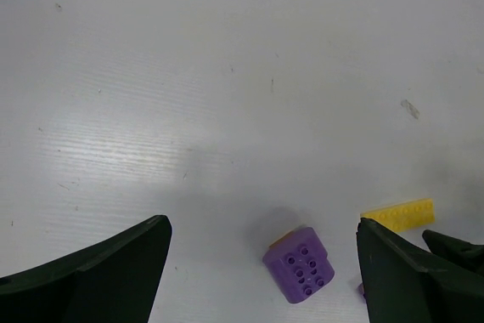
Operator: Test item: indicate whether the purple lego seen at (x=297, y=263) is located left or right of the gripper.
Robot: right
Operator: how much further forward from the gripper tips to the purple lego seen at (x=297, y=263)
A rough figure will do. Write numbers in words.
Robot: seventy millimetres
